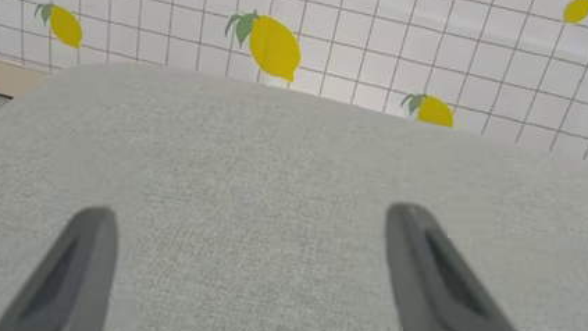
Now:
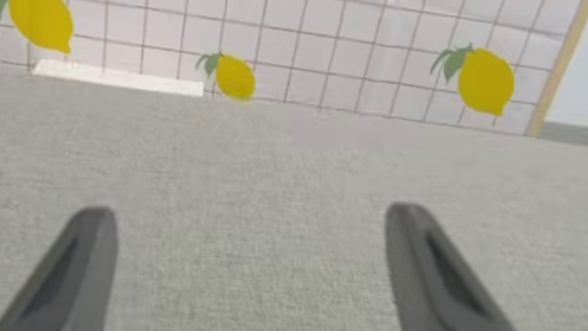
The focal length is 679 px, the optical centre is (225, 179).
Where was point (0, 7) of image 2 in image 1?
[242, 38]
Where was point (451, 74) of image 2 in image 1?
out of view
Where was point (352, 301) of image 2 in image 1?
[578, 270]
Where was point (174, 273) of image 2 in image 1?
[453, 234]
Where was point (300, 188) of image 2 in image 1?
[535, 196]
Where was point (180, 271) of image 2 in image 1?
[457, 233]
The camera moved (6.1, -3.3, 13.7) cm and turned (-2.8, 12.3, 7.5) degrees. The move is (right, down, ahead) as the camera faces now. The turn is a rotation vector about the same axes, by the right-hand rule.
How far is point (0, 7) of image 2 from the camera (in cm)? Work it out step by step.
In image 1: (242, 38)
Lens distortion: small
Corrected for the turn = (242, 38) rotated by (2.8, -12.3, -7.5) degrees = (73, 8)
Parallax in x = 73 − 0 = 73 px
Pixels from centre = 73 − 225 = -152 px
Depth = (focal length × move right − pixels from centre × move ahead) ÷ parallax = (679 × 6.1 − (-152) × 13.7) ÷ 73 = (4141.9 − (-2082.4)) ÷ 73 = 6224.3 ÷ 73 = 85.3 cm
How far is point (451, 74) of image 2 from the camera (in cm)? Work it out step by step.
In image 1: out of view, so can't triangulate
Depth ≈ 90.6 cm
